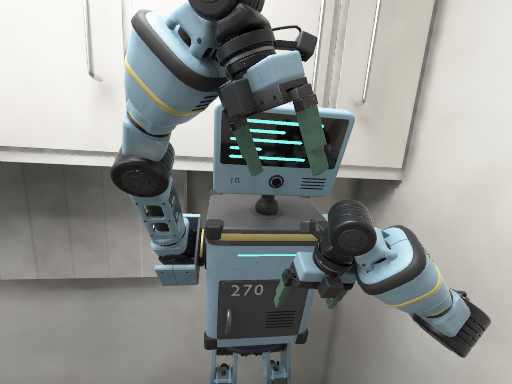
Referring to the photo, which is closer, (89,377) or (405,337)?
(405,337)

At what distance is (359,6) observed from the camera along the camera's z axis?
79.4 cm

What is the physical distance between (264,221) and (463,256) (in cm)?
62.5

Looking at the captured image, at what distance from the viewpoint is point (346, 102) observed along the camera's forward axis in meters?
0.859

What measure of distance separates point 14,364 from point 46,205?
0.954 meters

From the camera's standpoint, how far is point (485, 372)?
653 millimetres

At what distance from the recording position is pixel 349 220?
13.80 inches

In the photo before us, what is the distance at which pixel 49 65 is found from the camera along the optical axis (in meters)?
0.711

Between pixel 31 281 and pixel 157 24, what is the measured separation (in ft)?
4.881

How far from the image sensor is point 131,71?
0.290 meters

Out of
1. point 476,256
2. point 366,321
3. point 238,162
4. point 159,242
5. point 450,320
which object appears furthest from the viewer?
point 366,321

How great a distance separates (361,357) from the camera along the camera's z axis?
3.953ft

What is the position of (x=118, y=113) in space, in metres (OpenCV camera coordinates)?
(-0.442, -0.252, 0.764)

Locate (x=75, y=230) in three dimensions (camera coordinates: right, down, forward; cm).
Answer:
(-81.2, 17.3, 106.9)

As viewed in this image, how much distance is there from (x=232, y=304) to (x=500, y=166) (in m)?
0.824

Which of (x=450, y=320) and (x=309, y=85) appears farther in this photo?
(x=450, y=320)

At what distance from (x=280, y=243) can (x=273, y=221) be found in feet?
0.199

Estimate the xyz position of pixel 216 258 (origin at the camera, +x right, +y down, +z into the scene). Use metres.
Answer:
(-0.104, 0.175, 0.625)

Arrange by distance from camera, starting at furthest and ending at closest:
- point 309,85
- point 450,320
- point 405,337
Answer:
point 405,337 > point 450,320 > point 309,85

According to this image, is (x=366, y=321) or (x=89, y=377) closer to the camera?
(x=366, y=321)

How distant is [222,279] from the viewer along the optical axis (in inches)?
25.70

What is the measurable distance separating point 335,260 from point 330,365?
5.068ft

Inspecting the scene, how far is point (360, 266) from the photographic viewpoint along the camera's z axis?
0.413 metres
